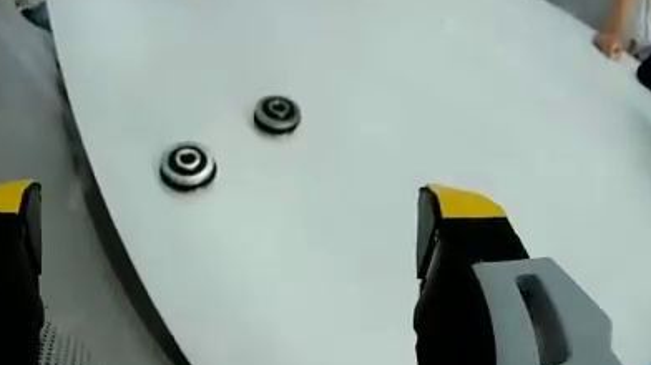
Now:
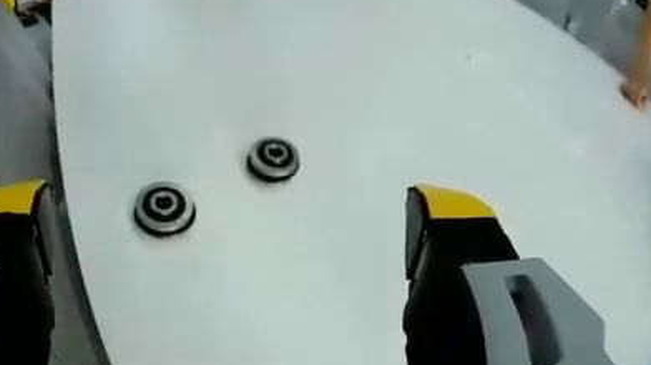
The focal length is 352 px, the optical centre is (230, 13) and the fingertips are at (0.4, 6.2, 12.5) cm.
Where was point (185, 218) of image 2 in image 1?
[207, 171]
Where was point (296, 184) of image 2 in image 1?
[300, 136]
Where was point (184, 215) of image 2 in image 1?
[207, 169]
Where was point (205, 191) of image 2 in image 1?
[221, 146]
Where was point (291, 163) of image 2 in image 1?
[293, 116]
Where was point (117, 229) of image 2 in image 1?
[146, 187]
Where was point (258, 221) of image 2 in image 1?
[271, 171]
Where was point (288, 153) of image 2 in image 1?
[289, 107]
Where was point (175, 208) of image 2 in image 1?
[198, 163]
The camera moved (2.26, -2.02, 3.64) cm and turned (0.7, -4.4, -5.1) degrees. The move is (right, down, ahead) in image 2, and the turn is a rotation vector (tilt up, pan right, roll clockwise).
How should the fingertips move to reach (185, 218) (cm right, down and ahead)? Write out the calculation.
Same point in image 1: (207, 171)
Lens distortion: too large to triangulate
Depth by eye ≈ 21.2 cm
Right of the camera ≈ -3.1 cm
Down from the camera ≈ 14.1 cm
From the fingertips = (right, down, depth) − fingertips = (-3.1, 14.1, 21.2) − (0.4, 6.2, 12.5) = (-3.5, 7.9, 8.7) cm
Between the fingers? no
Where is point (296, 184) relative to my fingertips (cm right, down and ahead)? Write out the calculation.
Same point in image 1: (300, 136)
Lens distortion: too large to triangulate
Depth by eye ≈ 26.0 cm
Right of the camera ≈ 5.4 cm
Down from the camera ≈ 14.0 cm
From the fingertips = (right, down, depth) − fingertips = (5.4, 14.0, 26.0) − (0.4, 6.2, 12.5) = (5.0, 7.8, 13.5) cm
Between the fingers? no
